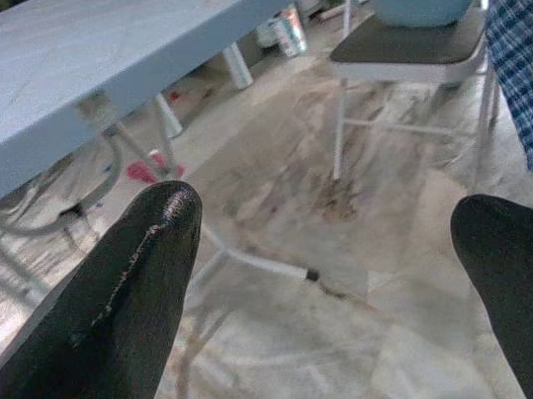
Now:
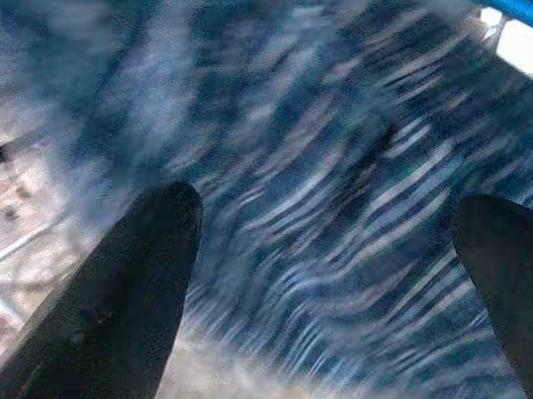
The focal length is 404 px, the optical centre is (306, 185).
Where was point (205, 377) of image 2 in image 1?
[290, 382]
